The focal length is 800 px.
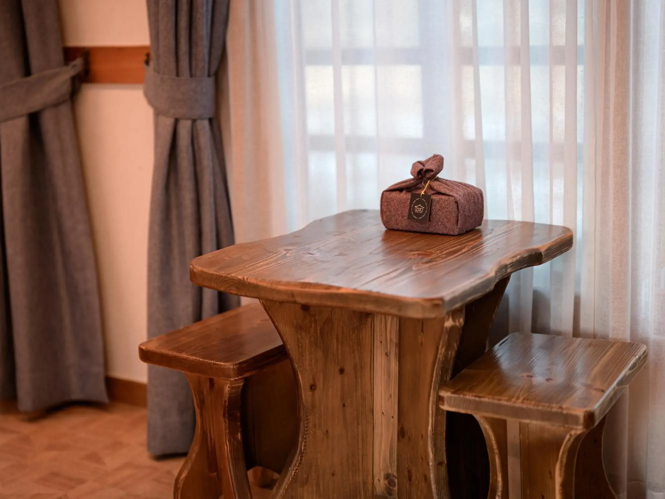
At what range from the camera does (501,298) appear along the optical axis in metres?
1.96

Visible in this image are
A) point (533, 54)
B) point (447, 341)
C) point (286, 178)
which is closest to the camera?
point (447, 341)

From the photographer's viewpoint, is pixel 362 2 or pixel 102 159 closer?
pixel 362 2

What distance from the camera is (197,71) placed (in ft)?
7.76

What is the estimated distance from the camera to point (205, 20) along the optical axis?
7.59 feet

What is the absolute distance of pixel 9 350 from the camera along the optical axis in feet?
9.32

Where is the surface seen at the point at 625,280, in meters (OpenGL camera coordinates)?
(0.72, -0.08, -1.98)

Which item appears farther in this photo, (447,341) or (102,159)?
(102,159)

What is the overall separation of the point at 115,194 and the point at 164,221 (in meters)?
0.38

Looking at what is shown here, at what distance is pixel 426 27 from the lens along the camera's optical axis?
2134 mm

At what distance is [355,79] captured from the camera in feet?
7.37

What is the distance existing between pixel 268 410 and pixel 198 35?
109cm

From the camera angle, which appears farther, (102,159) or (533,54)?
(102,159)

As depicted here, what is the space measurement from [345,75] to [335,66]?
38 millimetres

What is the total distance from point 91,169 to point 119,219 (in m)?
0.20

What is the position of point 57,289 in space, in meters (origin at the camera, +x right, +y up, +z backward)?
(-0.98, -0.14, -2.83)

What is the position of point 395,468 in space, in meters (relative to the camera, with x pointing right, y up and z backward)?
(0.14, -0.49, -1.78)

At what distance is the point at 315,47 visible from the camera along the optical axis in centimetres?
230

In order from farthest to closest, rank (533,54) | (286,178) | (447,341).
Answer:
(286,178) > (533,54) > (447,341)

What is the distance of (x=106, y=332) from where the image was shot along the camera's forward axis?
2886mm

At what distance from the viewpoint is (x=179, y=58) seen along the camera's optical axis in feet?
7.74

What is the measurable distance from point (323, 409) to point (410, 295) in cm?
54

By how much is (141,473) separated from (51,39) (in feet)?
4.71
